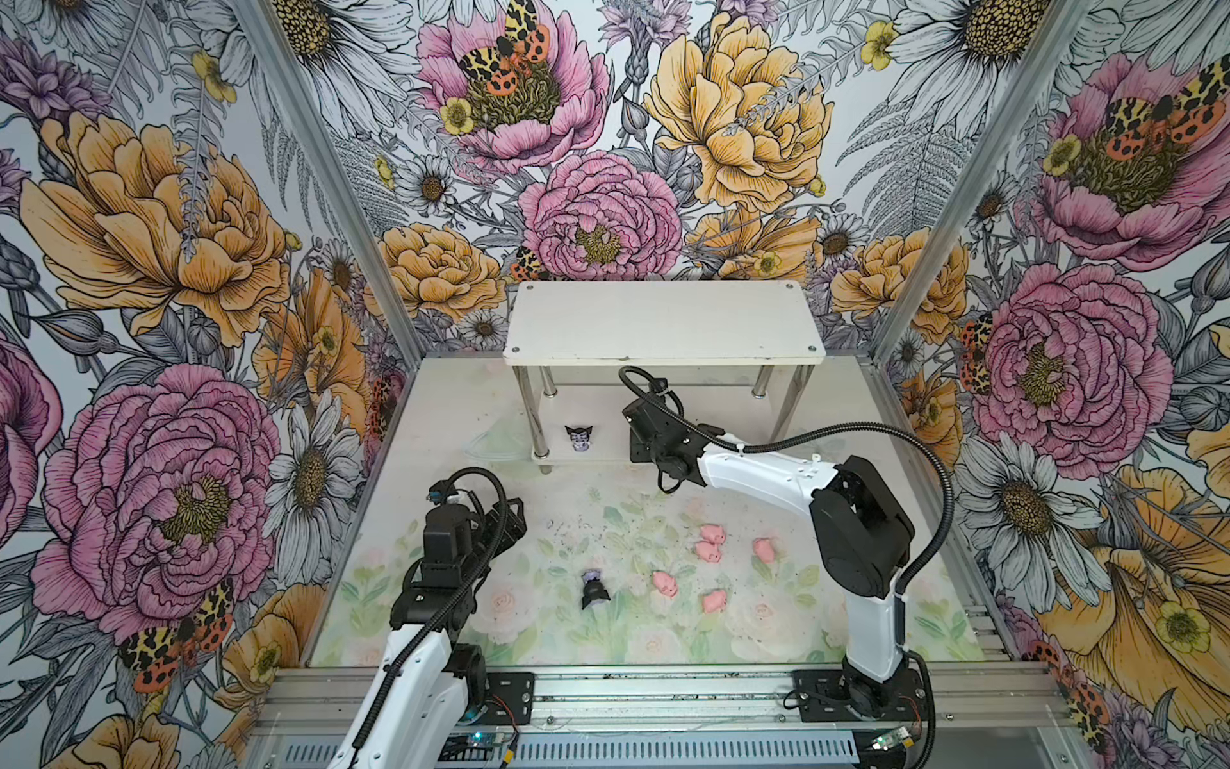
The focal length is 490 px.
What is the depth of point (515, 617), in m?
0.831
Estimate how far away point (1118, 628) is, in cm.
68.2
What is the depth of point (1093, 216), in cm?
71.0
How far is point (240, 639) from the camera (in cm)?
70.1
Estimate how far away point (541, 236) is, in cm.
101.5
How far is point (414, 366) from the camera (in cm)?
124.1
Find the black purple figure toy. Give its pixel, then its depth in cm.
(593, 590), 83.8 cm
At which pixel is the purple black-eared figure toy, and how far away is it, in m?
(580, 438), 0.927 m
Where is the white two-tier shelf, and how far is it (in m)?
(548, 327), 0.796 m
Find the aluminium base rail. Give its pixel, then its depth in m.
(612, 696), 0.767 m
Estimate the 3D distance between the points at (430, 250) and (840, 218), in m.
0.860
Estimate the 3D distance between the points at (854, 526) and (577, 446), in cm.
56.1
